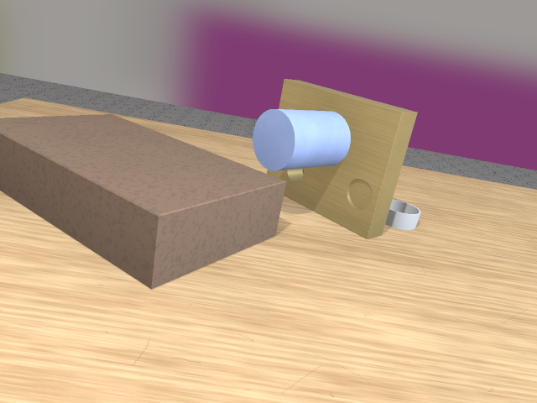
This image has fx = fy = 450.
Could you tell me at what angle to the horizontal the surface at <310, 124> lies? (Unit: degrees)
44 deg

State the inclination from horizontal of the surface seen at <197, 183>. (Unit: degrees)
0 deg

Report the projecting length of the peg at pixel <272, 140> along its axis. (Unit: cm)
6.8 centimetres

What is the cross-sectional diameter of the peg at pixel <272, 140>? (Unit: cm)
4.8 centimetres

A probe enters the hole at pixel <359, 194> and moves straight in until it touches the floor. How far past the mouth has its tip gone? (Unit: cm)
0.4 centimetres

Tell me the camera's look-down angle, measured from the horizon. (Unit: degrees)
20 deg

